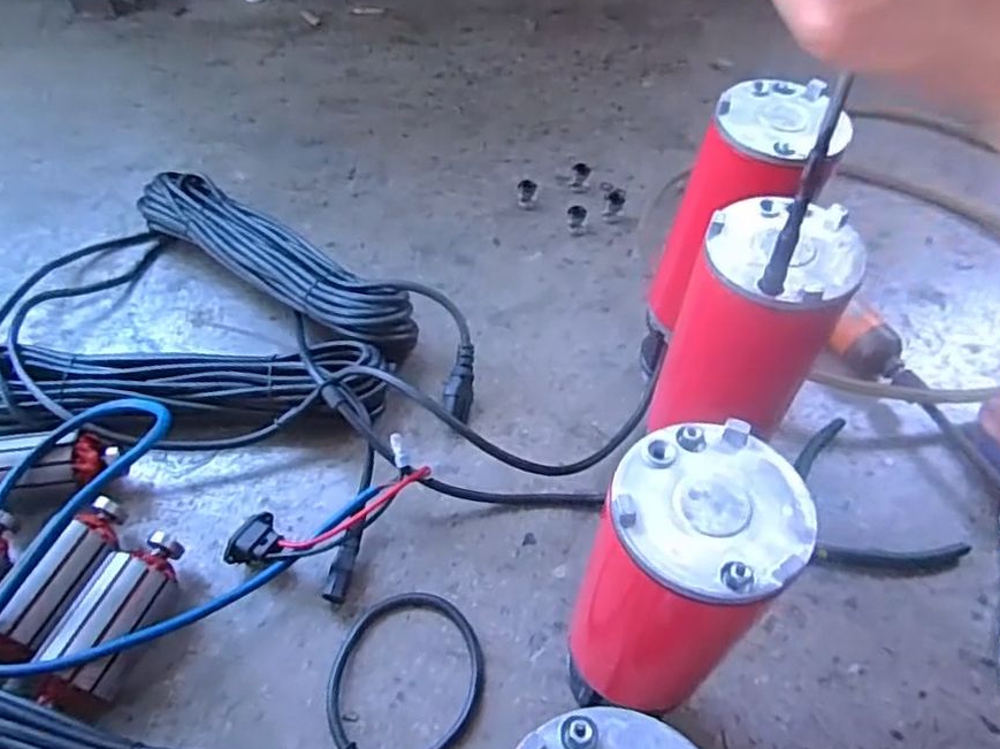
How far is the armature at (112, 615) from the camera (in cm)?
48.4
